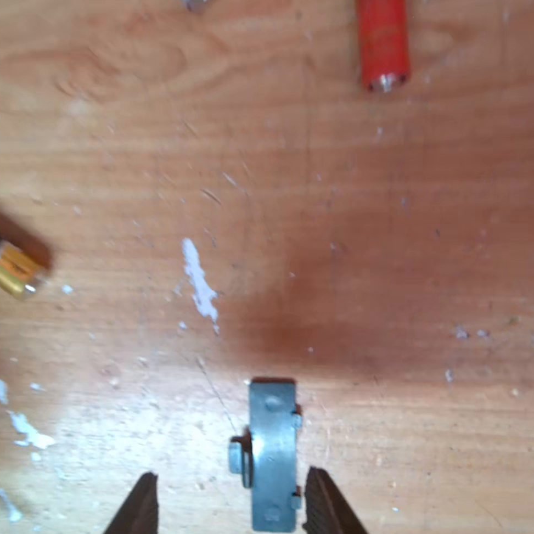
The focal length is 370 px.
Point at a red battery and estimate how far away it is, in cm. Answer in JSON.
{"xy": [391, 66], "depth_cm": 10.7}
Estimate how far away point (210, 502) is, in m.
0.145
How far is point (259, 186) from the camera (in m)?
0.126
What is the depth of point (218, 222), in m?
0.129
